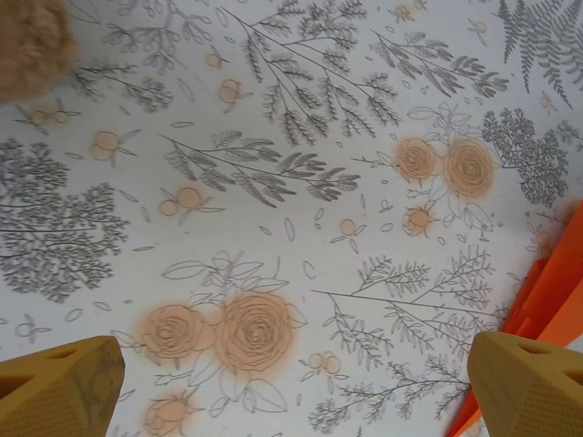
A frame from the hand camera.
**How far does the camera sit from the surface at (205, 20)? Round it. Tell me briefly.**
In camera coordinates, the surface at (205, 20) has a depth of 8 inches.

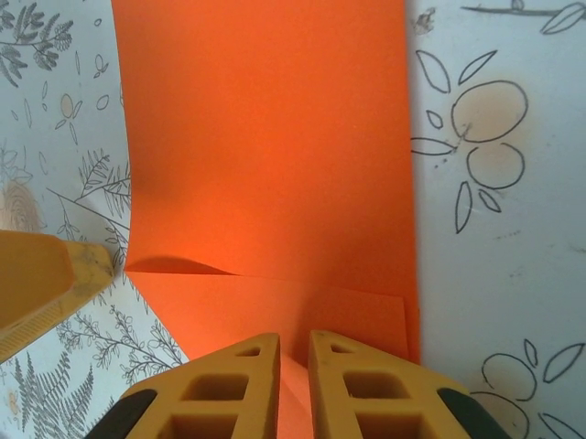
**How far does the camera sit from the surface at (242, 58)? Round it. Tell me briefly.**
In camera coordinates, the surface at (242, 58) has a depth of 4 inches.

